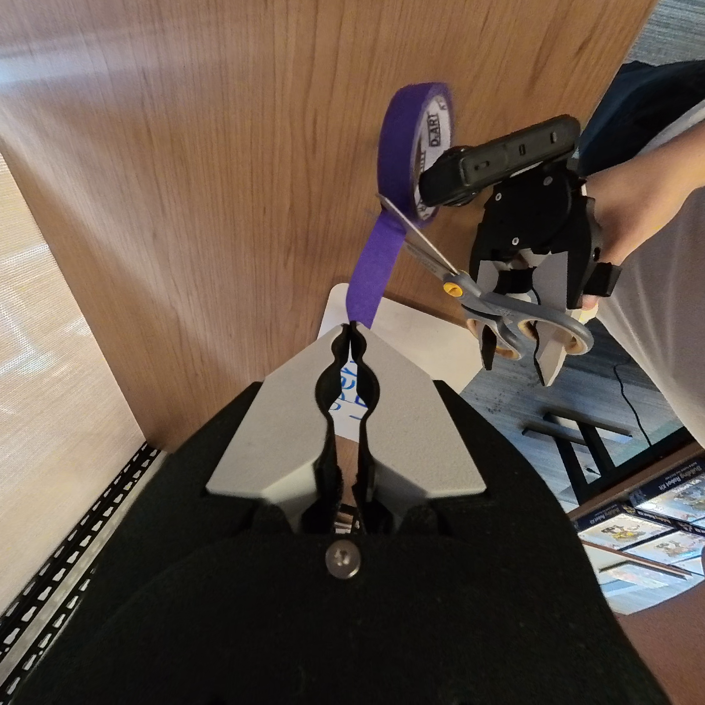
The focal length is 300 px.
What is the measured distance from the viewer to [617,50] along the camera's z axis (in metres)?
0.211

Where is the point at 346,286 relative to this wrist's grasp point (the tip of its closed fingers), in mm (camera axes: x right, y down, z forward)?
(-8, -69, 221)

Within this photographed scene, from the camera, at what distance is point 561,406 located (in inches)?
76.96

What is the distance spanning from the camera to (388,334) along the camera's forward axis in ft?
1.336

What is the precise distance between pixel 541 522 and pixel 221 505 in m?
0.065

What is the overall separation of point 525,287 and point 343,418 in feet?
1.246

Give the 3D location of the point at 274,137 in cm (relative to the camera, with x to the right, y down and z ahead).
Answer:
(-7.6, -21.0, 29.0)

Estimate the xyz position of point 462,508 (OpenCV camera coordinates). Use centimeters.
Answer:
(2.3, 3.2, 6.1)

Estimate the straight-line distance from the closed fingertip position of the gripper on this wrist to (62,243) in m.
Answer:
0.516

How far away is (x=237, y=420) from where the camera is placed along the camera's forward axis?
3.22 inches

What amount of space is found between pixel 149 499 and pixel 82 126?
449mm

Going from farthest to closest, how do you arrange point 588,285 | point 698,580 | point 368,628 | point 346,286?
1. point 698,580
2. point 346,286
3. point 588,285
4. point 368,628

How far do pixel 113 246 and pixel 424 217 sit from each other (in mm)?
428

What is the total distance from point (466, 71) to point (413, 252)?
5.92 inches

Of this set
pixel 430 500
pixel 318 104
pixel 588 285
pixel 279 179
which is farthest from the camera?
pixel 279 179

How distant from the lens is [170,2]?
0.798 feet

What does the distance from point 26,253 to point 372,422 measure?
1.920 ft

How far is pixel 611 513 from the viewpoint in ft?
4.324

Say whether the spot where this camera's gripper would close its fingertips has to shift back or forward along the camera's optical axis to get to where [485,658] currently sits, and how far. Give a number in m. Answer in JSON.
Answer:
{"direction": "back", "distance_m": 0.113}

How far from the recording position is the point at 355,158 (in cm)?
28.7

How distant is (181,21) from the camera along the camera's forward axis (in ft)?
0.817

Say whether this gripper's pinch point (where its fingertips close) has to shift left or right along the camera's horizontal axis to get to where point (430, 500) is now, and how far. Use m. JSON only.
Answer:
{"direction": "right", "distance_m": 0.017}

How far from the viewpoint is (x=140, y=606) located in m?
0.045

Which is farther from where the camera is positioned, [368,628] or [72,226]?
[72,226]

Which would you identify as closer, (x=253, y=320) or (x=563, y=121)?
(x=563, y=121)

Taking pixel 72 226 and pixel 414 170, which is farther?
pixel 72 226

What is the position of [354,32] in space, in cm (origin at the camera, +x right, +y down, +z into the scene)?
(0.1, -25.2, 23.3)
